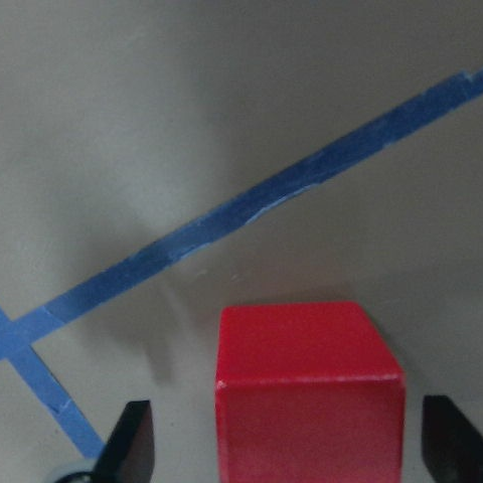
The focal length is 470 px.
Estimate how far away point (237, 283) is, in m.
0.163
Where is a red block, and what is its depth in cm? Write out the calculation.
Location: (309, 391)
Edges: (215, 392), (404, 392)
Span in the image = 404 − 215 = 189 px
True span ≈ 4.8 cm
Depth = focal length × true span ÷ span in the image = 470 × 4.8 ÷ 189 = 11.9 cm
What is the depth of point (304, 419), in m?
0.120
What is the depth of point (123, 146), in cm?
15.0
